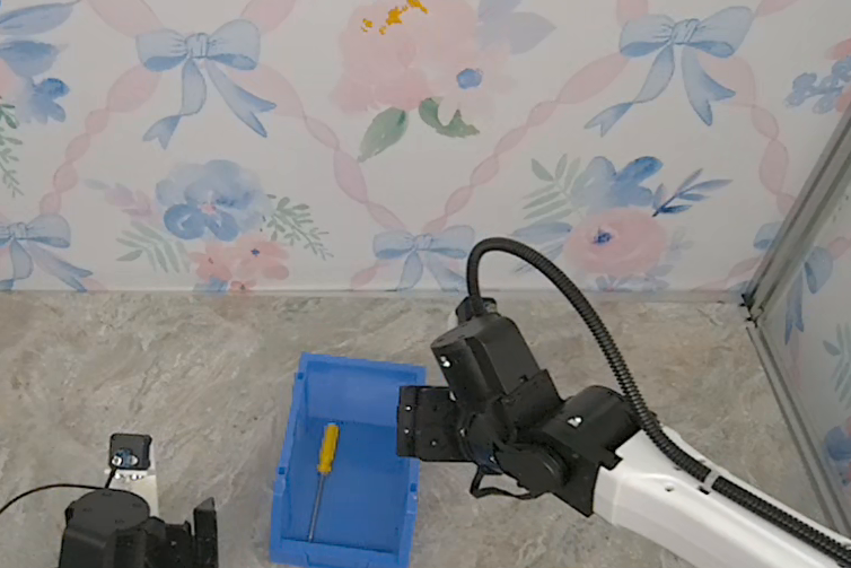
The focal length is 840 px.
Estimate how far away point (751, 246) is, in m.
1.191
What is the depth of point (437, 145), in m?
1.071
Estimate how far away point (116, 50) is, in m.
0.973
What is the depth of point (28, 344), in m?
1.171
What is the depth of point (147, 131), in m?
1.058
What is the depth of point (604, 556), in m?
0.972
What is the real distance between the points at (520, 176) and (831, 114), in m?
0.370
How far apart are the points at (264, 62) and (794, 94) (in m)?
0.634
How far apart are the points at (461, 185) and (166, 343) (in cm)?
45.2
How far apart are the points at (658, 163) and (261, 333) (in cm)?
57.0
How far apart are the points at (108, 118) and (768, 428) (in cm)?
92.1
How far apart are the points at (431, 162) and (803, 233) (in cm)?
50.9
